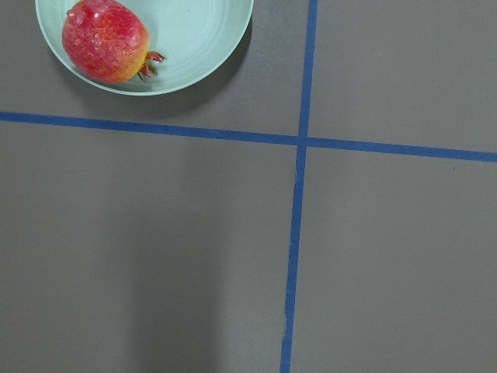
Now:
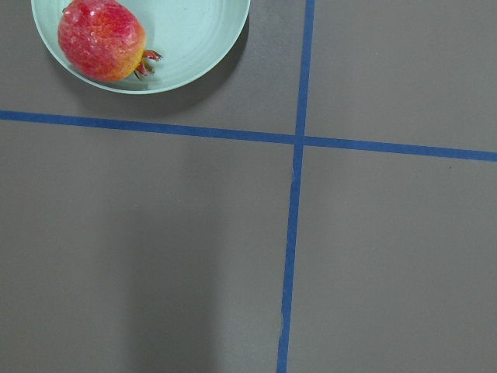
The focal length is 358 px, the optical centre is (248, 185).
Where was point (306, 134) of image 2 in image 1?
[309, 135]
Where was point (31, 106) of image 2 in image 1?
[35, 107]
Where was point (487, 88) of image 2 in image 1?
[491, 89]
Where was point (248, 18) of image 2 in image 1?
[251, 19]
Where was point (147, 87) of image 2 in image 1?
[150, 88]
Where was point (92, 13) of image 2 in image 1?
[96, 15]
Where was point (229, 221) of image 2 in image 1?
[232, 222]
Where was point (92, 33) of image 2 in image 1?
[96, 35]
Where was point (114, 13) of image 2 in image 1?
[118, 15]
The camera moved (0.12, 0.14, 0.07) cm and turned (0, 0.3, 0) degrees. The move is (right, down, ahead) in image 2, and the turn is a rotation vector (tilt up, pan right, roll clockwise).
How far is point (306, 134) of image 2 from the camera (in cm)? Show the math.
Match in image 1: (309, 135)
Lens distortion: small
With the camera's turn undone = (309, 135) rotated by (0, -0.3, 0) degrees = (307, 135)
Shift in x = 307 − 306 = 1 px, too small to triangulate
Depth ≈ 39.1 cm
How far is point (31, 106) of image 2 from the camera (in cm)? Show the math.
Match in image 1: (35, 107)
Lens distortion: small
With the camera's turn undone = (35, 107) rotated by (0, -0.3, 0) degrees = (32, 107)
Shift in x = 32 − 31 = 1 px, too small to triangulate
Depth ≈ 39.0 cm
